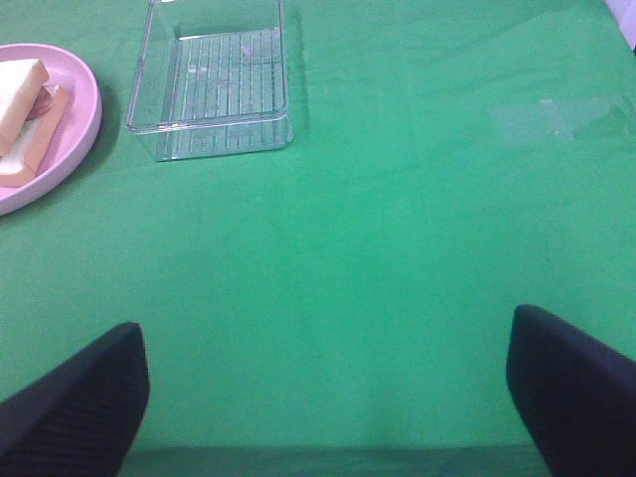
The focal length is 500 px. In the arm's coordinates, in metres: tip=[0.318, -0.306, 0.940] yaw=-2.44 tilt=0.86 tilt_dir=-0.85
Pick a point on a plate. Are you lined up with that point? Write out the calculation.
Plate: at (76, 133)
Spot straight below the gripper: (313, 434)
Gap right in the image ≈ -0.218 m
Gap up in the image ≈ 0.258 m
Image right, in the arm's axes = (cos(yaw), sin(yaw)) = (cos(-2.44), sin(-2.44)) = (-0.764, -0.645)
Image up, in the arm's axes = (-sin(yaw), cos(yaw)) = (0.645, -0.764)
Move = gap right × image right + gap up × image up = -0.218 × (-0.764, -0.645) + 0.258 × (0.645, -0.764) = (0.333, -0.057) m
Goal = tip + move = (0.318, -0.306) + (0.333, -0.057) = (0.651, -0.363) m
Length of the move = √(0.333² + (-0.057)²) = 0.338 m
Lined up (within 0.02 m)? 0.338 ≥ 0.02, so no
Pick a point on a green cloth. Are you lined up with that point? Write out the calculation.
Green cloth: at (323, 287)
Spot straight below the gripper: (313, 434)
Gap right in the image ≈ 0.007 m
Gap up in the image ≈ 0.099 m
Image right, in the arm's axes = (cos(yaw), sin(yaw)) = (cos(-2.44), sin(-2.44)) = (-0.764, -0.645)
Image up, in the arm's axes = (-sin(yaw), cos(yaw)) = (0.645, -0.764)
Move = gap right × image right + gap up × image up = 0.007 × (-0.764, -0.645) + 0.099 × (0.645, -0.764) = (0.059, -0.080) m
Goal = tip + move = (0.318, -0.306) + (0.059, -0.080) = (0.377, -0.386) m
Length of the move = √(0.059² + (-0.080)²) = 0.099 m
Lined up (within 0.02 m)? 0.099 ≥ 0.02, so no
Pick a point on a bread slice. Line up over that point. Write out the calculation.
Bread slice: at (18, 164)
Spot straight below the gripper: (313, 434)
Gap right in the image ≈ -0.245 m
Gap up in the image ≈ 0.209 m
Image right, in the arm's axes = (cos(yaw), sin(yaw)) = (cos(-2.44), sin(-2.44)) = (-0.764, -0.645)
Image up, in the arm's axes = (-sin(yaw), cos(yaw)) = (0.645, -0.764)
Move = gap right × image right + gap up × image up = -0.245 × (-0.764, -0.645) + 0.209 × (0.645, -0.764) = (0.322, -0.002) m
Goal = tip + move = (0.318, -0.306) + (0.322, -0.002) = (0.640, -0.308) m
Length of the move = √(0.322² + (-0.002)²) = 0.322 m
Lined up before the move (within 0.02 m)? 0.322 ≥ 0.02, so no
